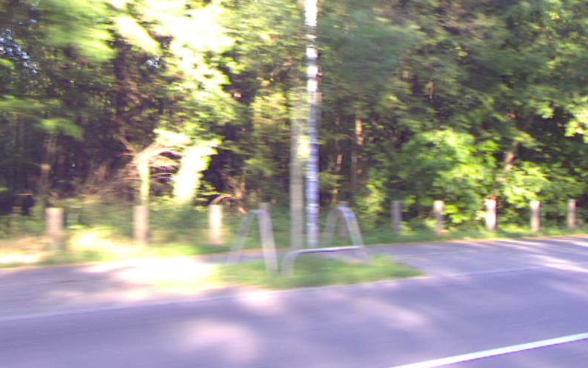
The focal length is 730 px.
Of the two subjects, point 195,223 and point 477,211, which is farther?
point 477,211

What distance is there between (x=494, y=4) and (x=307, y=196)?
896cm

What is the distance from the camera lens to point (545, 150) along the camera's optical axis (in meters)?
24.8

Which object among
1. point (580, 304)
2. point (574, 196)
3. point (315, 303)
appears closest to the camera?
point (315, 303)

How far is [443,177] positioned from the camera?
18956mm

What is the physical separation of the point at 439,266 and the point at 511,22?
12.5m

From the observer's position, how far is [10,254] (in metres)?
11.4

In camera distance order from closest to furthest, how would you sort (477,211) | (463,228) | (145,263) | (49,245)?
(145,263)
(49,245)
(463,228)
(477,211)

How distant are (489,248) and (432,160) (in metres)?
5.43

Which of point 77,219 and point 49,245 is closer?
point 49,245

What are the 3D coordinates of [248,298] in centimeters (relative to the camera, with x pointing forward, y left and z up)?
(819, 52, -121)

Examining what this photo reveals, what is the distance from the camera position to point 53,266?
10.4 meters

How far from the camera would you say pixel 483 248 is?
14448mm

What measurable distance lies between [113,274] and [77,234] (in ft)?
12.8

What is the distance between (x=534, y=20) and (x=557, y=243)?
22.9ft

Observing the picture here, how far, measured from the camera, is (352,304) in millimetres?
8195

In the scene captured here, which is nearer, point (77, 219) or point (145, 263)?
point (145, 263)

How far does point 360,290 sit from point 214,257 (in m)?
2.73

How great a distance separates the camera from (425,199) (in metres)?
19.9

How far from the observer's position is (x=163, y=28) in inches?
524

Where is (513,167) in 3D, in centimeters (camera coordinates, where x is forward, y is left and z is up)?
(2196, -582, 45)

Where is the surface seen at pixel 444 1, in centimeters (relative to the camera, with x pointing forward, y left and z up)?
(2105, -391, 475)

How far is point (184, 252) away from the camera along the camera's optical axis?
1285 centimetres
